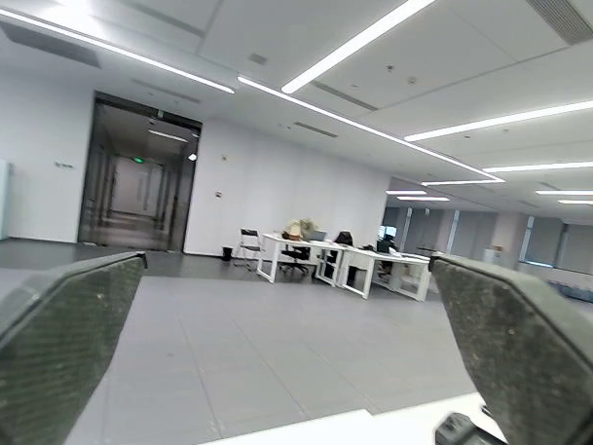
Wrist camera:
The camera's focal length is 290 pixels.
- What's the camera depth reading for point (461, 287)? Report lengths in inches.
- Approximately 3.2 inches.
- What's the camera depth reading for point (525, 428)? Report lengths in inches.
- Approximately 2.7 inches.
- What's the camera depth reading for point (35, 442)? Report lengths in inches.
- Approximately 2.5 inches.
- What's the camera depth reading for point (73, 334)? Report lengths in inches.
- Approximately 2.7 inches.
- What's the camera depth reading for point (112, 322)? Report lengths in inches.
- Approximately 3.2 inches.
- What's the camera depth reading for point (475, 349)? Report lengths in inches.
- Approximately 3.0 inches.
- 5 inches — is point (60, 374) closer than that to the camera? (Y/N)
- Y.
